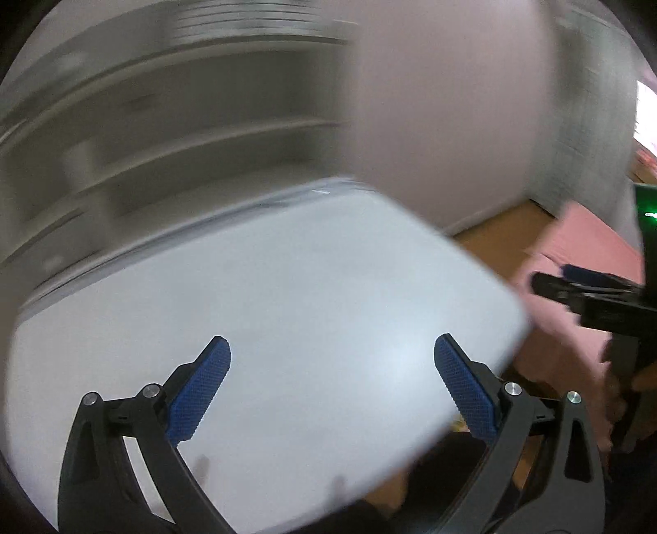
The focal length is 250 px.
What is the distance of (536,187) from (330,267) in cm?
298.0

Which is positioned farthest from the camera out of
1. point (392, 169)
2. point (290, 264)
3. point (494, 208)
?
point (494, 208)

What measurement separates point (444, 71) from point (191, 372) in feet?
3.524

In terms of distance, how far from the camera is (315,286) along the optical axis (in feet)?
0.943

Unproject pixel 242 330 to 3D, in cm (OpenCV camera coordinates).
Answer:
(-8.7, 6.4, 24.1)

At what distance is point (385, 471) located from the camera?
144 millimetres

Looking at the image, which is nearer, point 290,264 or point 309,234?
point 290,264

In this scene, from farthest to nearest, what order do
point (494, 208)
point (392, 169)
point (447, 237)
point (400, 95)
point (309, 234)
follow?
point (494, 208)
point (447, 237)
point (392, 169)
point (400, 95)
point (309, 234)

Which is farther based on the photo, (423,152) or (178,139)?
(423,152)

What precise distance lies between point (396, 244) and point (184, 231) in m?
0.332

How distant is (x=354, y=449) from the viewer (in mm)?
160

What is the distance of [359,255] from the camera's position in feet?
1.085

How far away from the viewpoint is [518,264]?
1314 mm

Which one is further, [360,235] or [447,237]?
[447,237]

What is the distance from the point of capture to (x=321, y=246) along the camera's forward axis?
0.342 metres

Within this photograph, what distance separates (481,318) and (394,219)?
21.2 cm

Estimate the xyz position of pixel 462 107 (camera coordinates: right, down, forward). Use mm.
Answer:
(574, -683, 812)

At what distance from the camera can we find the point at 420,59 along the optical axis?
23.11 inches

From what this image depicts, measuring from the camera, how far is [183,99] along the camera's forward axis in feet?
1.174

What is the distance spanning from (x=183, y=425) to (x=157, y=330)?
8.76 inches

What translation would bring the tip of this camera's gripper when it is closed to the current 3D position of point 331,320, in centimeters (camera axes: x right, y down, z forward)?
(0.3, 1.9, 12.4)

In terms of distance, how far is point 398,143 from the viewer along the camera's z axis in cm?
77.5

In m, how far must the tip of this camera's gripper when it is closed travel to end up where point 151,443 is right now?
0.101

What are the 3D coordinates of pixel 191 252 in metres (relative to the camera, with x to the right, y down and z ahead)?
(-0.198, -0.022, 0.327)

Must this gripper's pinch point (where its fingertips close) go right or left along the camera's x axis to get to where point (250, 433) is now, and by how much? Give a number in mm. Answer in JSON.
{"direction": "left", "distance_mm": 63}

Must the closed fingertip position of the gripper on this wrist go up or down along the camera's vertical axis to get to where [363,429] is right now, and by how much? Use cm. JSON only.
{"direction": "down", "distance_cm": 9.6}

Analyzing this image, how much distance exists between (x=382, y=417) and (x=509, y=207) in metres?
2.360
